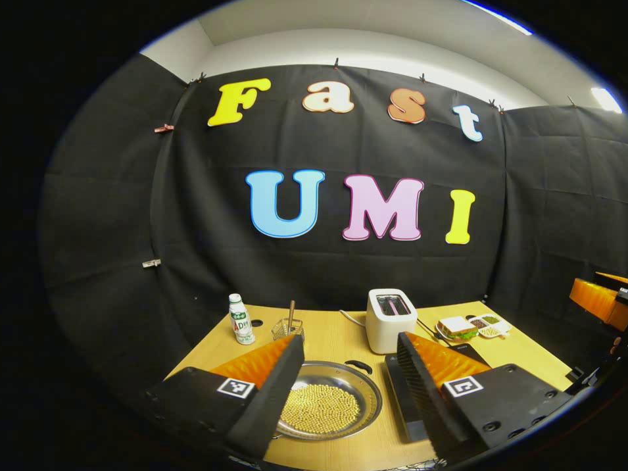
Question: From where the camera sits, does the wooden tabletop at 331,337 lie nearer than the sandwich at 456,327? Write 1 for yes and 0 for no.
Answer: 0

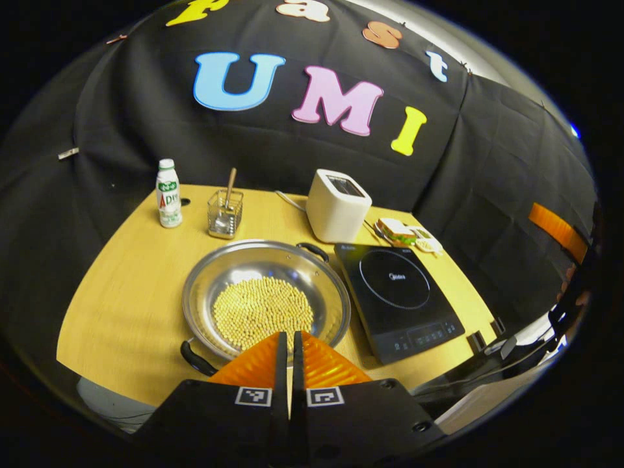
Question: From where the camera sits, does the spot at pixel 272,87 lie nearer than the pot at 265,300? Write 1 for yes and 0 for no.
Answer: 0

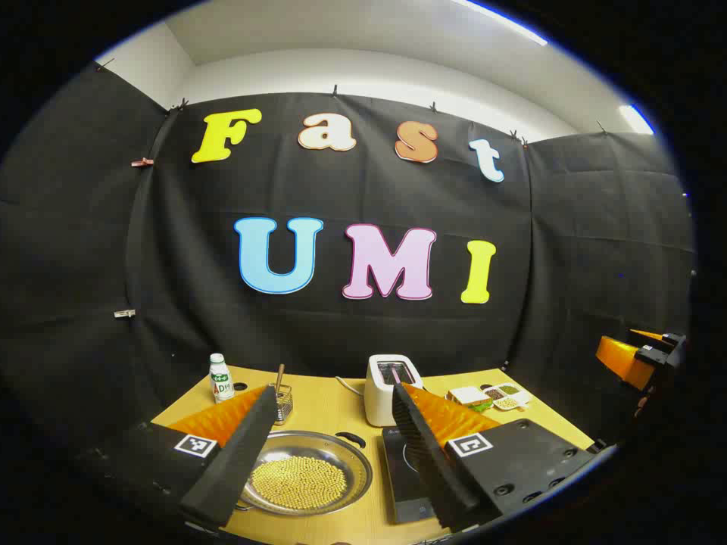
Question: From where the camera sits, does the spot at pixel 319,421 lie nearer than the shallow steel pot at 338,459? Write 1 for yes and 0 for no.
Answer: 0

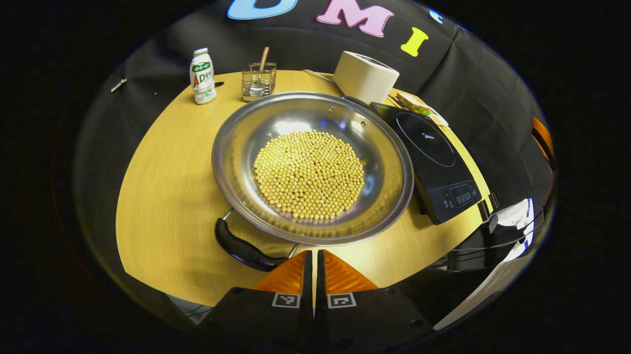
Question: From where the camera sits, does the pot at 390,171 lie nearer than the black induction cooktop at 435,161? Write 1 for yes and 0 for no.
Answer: 1

